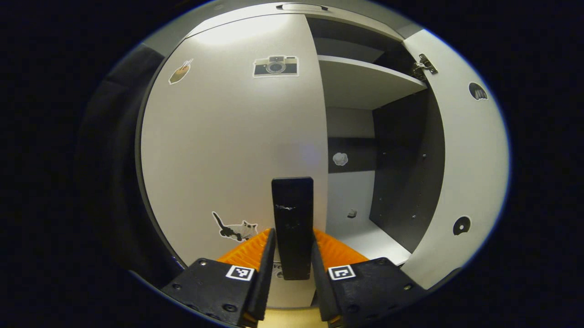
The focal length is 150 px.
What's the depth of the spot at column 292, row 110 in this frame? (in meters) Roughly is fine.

The camera is 0.13 meters from the spot at column 292, row 110.

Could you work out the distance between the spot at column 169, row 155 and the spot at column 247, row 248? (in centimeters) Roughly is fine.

I'd say 14 centimeters.

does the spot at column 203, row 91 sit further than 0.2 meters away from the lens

no

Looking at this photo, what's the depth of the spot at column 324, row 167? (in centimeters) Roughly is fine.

I'd estimate 13 centimeters.

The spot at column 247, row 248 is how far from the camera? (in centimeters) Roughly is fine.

Roughly 10 centimeters from the viewpoint.

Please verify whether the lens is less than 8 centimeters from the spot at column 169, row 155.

no

